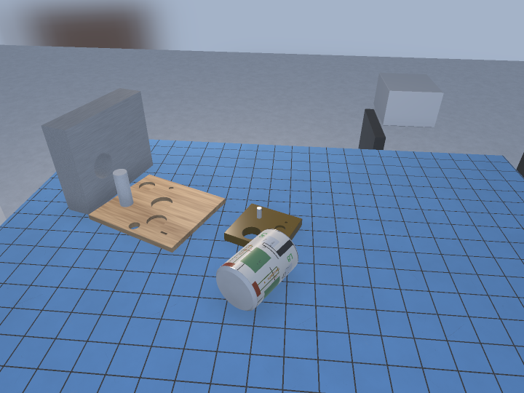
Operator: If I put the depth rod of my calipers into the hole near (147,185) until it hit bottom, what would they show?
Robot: approx. 0.6 cm
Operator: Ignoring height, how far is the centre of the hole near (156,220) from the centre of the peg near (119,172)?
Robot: approx. 8.8 cm
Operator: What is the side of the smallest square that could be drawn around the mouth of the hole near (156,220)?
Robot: approx. 3.6 cm
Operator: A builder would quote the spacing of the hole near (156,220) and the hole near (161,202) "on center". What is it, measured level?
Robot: approx. 5.7 cm
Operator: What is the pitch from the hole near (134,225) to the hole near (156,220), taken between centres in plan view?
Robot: approx. 3.9 cm
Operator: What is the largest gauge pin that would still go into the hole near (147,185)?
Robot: approx. 3.3 cm
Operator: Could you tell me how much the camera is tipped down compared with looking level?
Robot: approx. 34°
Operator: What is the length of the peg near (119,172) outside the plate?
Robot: approx. 7.0 cm
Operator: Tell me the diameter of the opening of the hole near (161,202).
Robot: approx. 4.1 cm
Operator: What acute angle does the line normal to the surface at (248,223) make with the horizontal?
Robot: approx. 89°
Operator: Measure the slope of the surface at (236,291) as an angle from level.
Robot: approx. 90°
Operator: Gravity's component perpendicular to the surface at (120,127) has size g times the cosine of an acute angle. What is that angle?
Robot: approx. 90°
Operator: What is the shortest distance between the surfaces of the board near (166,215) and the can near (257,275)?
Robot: approx. 12.3 cm
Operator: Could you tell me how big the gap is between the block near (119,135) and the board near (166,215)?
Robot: approx. 0.7 cm
